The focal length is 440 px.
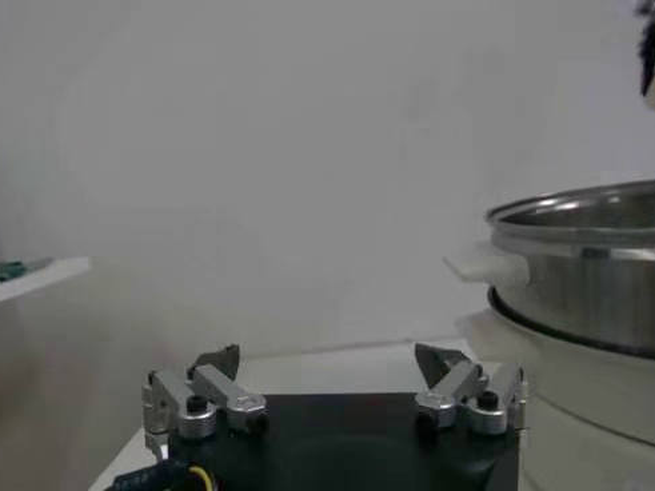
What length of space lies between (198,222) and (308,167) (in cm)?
19.4

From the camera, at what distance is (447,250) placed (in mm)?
668

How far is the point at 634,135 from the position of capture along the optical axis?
62.4 centimetres

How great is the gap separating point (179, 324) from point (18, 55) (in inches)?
19.35

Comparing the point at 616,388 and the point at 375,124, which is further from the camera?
the point at 375,124

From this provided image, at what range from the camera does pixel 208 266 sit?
0.690m

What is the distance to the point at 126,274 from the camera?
0.699 m

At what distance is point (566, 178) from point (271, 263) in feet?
1.469

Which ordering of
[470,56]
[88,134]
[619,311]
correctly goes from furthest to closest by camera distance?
[88,134], [470,56], [619,311]

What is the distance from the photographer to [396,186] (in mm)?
656

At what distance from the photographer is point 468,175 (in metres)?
0.648

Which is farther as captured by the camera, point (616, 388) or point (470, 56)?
point (470, 56)

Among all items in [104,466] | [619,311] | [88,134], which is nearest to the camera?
[619,311]

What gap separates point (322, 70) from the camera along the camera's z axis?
2.085 ft

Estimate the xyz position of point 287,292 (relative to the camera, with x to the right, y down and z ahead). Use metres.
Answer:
(-0.064, 0.075, 0.690)

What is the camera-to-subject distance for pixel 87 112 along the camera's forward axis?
663 mm

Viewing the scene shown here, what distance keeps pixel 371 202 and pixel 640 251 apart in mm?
440

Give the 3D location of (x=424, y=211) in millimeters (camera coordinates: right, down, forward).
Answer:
(143, -50, 660)

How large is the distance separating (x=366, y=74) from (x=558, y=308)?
0.458 m

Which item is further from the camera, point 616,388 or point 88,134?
point 88,134

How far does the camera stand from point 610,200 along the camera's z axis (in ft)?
1.490

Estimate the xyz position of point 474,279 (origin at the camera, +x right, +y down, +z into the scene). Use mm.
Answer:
(104, 24, 316)

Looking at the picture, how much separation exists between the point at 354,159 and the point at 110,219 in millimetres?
399
